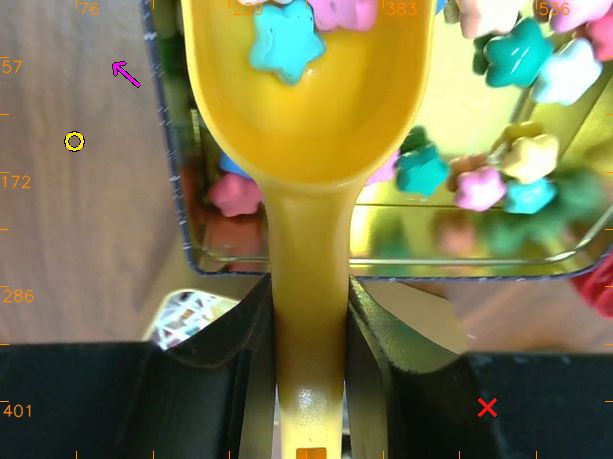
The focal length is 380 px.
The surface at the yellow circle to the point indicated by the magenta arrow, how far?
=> 4 cm
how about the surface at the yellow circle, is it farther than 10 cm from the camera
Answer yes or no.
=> yes
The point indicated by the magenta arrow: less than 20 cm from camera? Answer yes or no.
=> yes
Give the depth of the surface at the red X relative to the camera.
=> 3 cm
